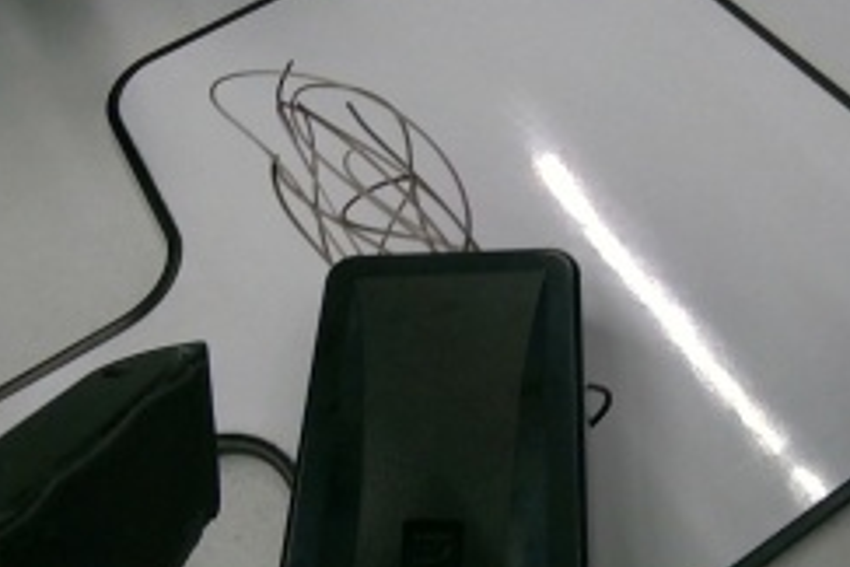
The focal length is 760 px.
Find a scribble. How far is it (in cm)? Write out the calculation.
Location: (372, 197)
Endpoints: (281, 207), (410, 124)
Size in pixels = sqrt((410 - 281)^2 + (207 - 124)^2) = 153 px
Actual size ≈ 4.0 cm
Distance = focal length * actual size / size in pixels = 760 * 4.0 / 153 = 19.9 cm
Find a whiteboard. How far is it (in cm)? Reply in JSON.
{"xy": [806, 274], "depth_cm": 16.8}
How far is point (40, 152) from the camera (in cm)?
21.4
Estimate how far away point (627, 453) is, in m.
0.15
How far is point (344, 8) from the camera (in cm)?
22.6
